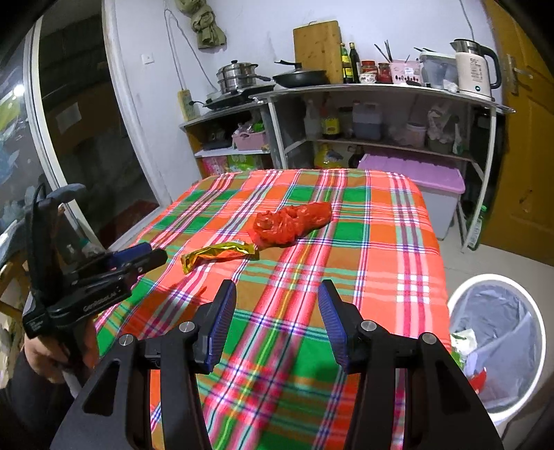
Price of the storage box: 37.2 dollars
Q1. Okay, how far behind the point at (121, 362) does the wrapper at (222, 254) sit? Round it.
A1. About 0.25 meters.

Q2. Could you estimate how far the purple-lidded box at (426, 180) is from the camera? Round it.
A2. It's 0.73 meters away.

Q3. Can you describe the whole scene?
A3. A table with a colourful plaid cloth stands in a kitchen area, with two crumpled wrappers lying on it. Behind it are shelves holding pans, bottles, a kettle and containers, and a lined white bin stands on the right. Black gripper fingers reach in from the bottom, and a hand holds a black device on the left.

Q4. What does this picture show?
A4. It shows black gripper fingers in front of a plaid-covered table with crumpled wrappers on it, in a room with kitchen shelves and a bin.

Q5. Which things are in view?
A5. Plaid-covered table, wrappers, bin, pans, kettle, bottles, storage box, black grippers

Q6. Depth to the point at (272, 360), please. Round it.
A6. I'd say 0.18 meters.

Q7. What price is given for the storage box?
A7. 37.2 dollars

